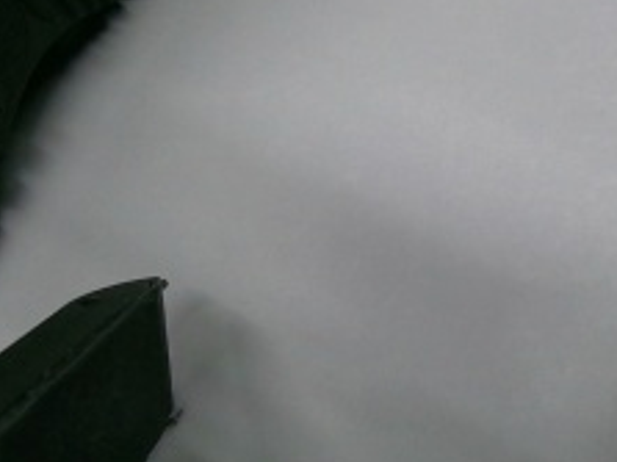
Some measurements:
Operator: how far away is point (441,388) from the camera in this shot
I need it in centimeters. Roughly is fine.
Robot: about 10 cm
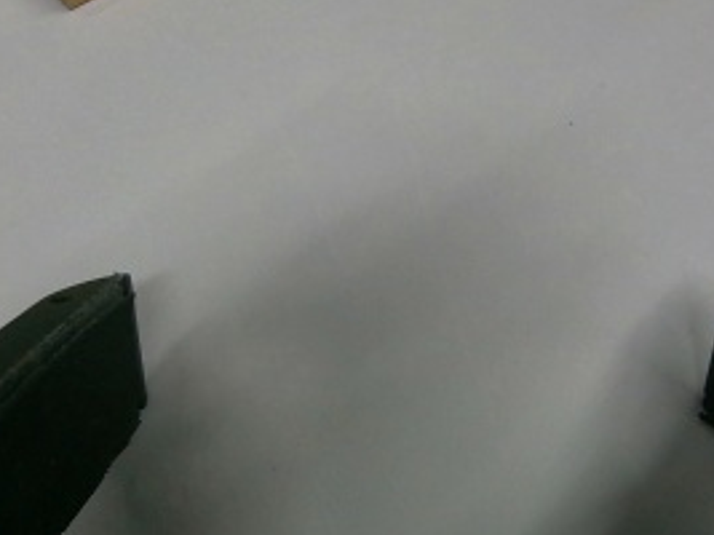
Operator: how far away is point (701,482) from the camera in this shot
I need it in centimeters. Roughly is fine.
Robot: about 10 cm
